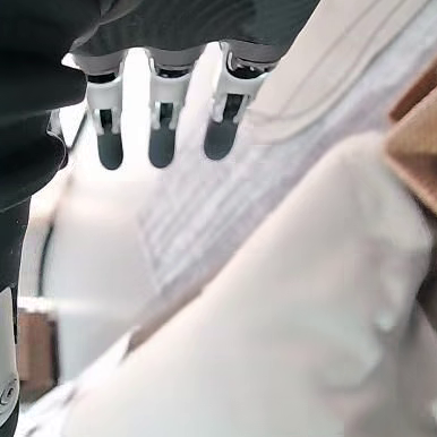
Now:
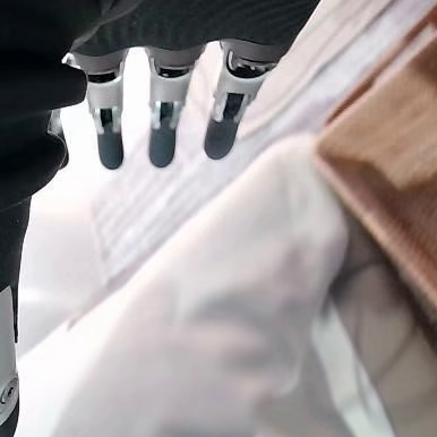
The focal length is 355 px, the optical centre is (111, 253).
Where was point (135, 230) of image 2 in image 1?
[185, 237]
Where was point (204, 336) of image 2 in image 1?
[285, 354]
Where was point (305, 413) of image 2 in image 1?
[402, 429]
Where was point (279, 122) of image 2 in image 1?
[333, 115]
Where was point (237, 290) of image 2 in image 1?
[315, 303]
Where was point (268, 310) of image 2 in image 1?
[352, 323]
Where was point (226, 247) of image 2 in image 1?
[298, 259]
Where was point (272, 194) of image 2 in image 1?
[341, 199]
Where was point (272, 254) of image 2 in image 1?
[349, 262]
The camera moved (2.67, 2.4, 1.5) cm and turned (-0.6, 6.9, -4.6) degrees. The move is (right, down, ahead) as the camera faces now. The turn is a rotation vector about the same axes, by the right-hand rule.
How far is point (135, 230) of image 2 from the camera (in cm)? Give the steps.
Same point in image 1: (185, 237)
Lens distortion: small
Corrected for the turn = (185, 237) rotated by (0.6, -6.9, 4.6) degrees = (143, 238)
Shift in x = 143 - 135 = 8 px, too small to triangulate
Depth ≈ 114.3 cm
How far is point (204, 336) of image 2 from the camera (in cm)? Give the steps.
Same point in image 1: (285, 354)
Lens distortion: small
Corrected for the turn = (285, 354) rotated by (0.6, -6.9, 4.6) degrees = (226, 357)
Shift in x = 226 - 204 = 22 px
Pixels from centre = 226 - 111 = 115 px
Depth = (focal length * move right - pixels from centre * move ahead) / shift = (355 * 2.67 - 115 * 1.5) / 22 = (947.85 - 172.5) / 22 = 775.35 / 22 = 35.2 cm
